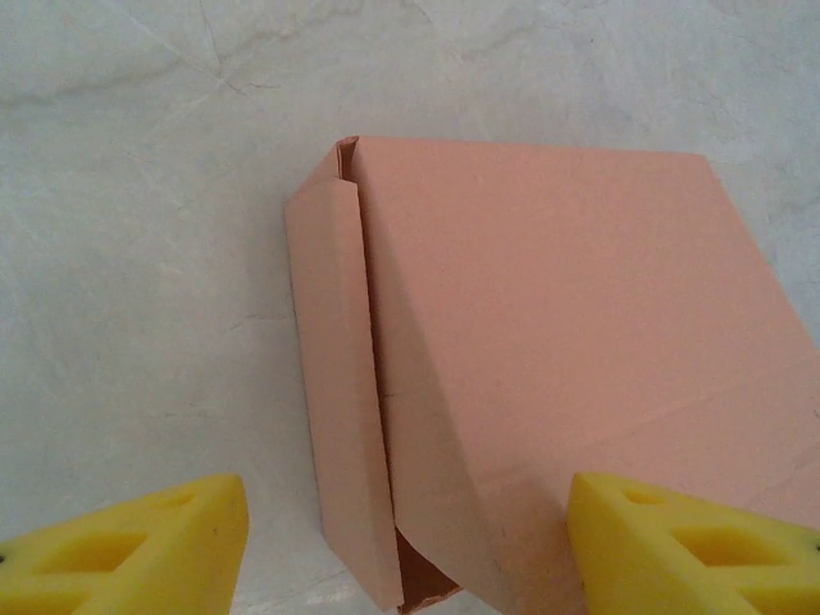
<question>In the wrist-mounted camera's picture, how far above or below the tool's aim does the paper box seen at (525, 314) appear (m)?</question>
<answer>0.022 m up</answer>
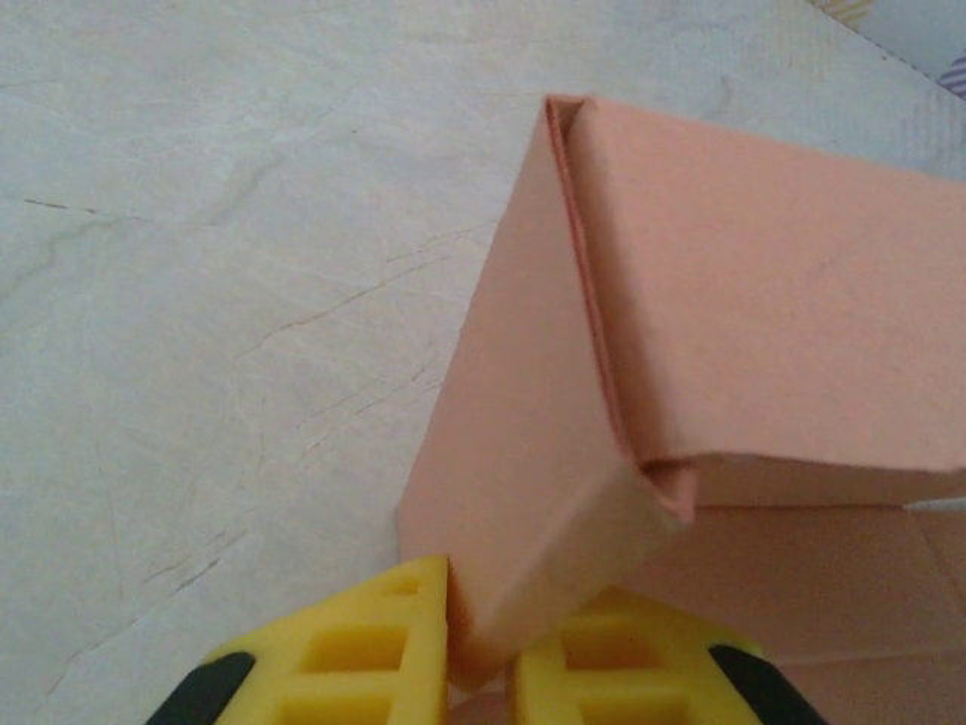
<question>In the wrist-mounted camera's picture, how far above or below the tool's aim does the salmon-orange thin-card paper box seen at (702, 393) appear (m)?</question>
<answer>0.050 m up</answer>
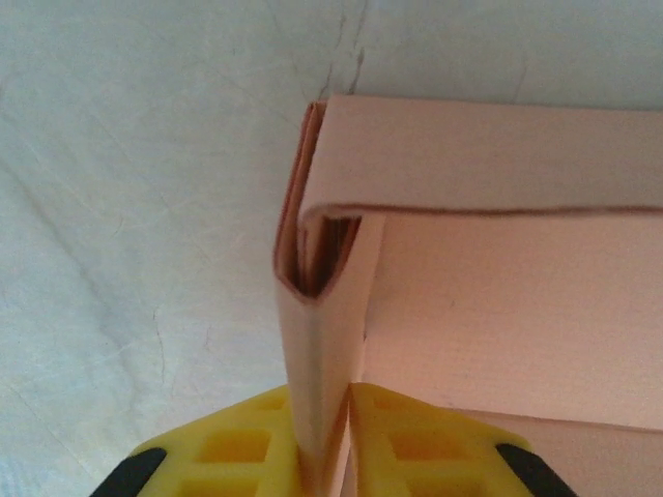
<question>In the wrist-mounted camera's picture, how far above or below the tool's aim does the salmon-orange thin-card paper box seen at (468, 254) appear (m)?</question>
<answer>0.034 m up</answer>
